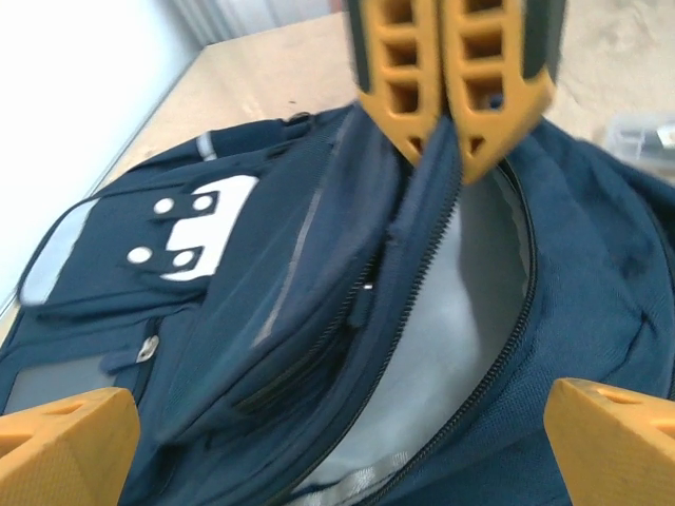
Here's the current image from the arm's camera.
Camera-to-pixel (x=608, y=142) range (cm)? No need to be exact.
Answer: 31
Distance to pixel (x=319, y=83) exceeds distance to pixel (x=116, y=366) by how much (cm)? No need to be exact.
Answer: 26
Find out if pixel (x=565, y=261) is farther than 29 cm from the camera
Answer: no
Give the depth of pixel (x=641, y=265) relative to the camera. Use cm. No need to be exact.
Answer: 15
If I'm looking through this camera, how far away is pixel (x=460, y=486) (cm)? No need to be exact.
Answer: 15
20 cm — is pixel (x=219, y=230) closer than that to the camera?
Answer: no
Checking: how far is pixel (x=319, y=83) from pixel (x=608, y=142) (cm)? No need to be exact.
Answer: 33
